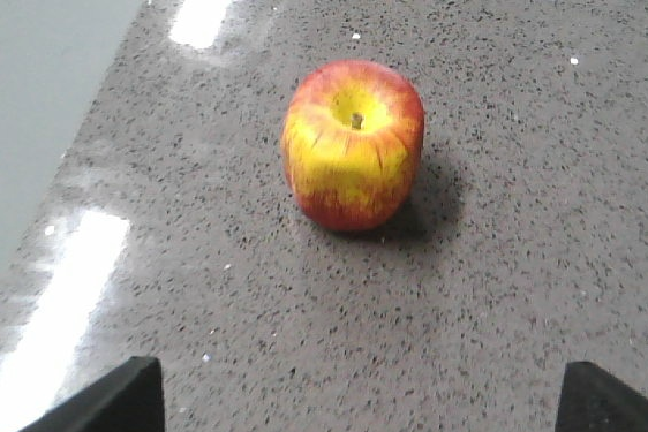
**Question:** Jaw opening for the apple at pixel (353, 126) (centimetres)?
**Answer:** approx. 6.3 cm

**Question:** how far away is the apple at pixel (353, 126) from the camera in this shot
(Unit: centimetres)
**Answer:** approx. 25.6 cm

